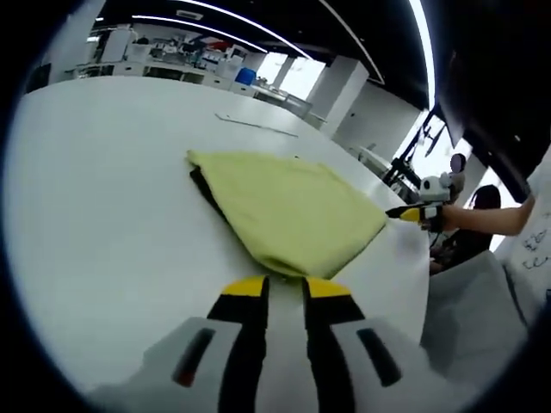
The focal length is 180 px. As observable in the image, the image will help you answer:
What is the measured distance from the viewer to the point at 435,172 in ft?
10.458

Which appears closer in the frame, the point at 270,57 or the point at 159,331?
the point at 159,331

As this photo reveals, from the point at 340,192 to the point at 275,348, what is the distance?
302 mm

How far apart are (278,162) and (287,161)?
3.4cm

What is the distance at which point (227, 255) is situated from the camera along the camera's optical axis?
0.457 ft

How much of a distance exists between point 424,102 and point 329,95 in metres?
2.791

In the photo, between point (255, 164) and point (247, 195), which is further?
point (255, 164)

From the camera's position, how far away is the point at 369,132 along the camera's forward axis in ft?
14.981

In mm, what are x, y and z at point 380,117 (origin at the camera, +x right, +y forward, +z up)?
(2792, 4296, 2453)

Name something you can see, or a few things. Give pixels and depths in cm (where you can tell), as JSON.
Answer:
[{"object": "white table", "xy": [103, 197]}, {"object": "yellow garment", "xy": [288, 211], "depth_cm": 21.2}]

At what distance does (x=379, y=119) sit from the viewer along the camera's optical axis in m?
4.319

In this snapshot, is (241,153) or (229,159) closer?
(229,159)

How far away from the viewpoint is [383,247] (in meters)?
0.280

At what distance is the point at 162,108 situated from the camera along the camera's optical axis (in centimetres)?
30.2

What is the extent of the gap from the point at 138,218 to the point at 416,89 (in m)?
5.428

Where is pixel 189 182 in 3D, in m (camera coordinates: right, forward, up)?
(-0.104, 0.182, 0.022)

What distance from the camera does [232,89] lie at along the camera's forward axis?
6.623 feet

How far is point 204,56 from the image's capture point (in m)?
3.935
